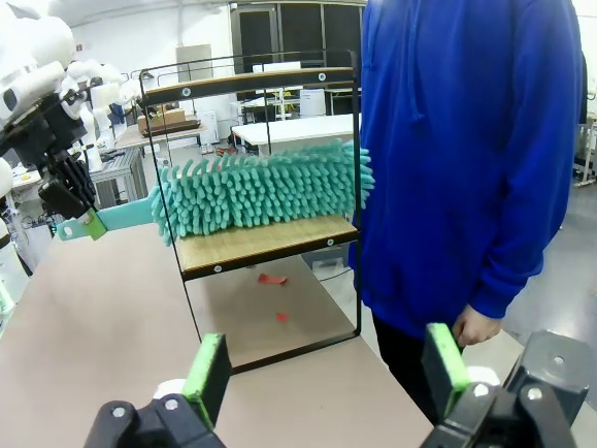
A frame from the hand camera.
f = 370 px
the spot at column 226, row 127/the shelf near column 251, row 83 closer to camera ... the shelf near column 251, row 83
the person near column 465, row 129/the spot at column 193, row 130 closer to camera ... the person near column 465, row 129
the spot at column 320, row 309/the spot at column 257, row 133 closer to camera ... the spot at column 320, row 309
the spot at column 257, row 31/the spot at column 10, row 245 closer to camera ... the spot at column 10, row 245
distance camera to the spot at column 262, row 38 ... 6.2 meters
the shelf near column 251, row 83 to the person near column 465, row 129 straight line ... 0.3 meters
